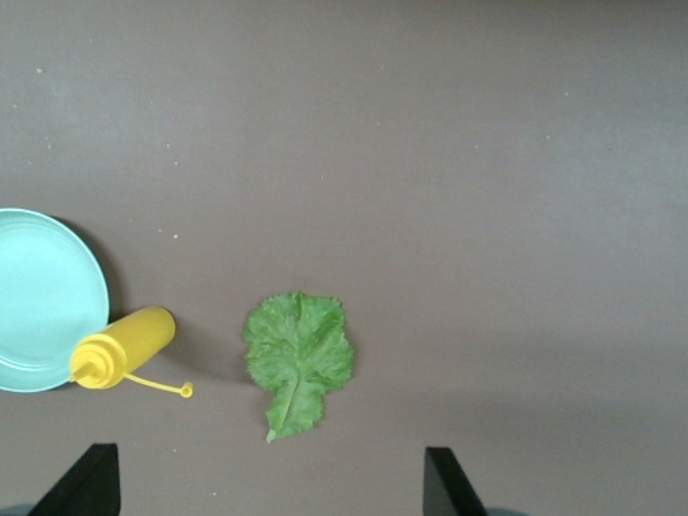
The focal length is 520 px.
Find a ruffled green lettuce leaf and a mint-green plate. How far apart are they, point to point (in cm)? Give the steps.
Ruffled green lettuce leaf: pixel (298, 355), depth ≈ 55.7 cm
Mint-green plate: pixel (19, 297), depth ≈ 57.0 cm
Offset across the image ≈ 31.3 cm
Depth offset = 57.0 - 55.7 = 1.3 cm
Straight-line distance = sqrt(offset across the image^2 + depth offset^2) = sqrt(31.3^2 + 1.3^2) = 31.3 cm
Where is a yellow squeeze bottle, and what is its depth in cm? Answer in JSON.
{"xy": [123, 345], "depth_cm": 44.4}
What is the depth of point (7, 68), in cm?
54.7
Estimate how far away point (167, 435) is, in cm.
58.7
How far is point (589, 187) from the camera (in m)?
0.53
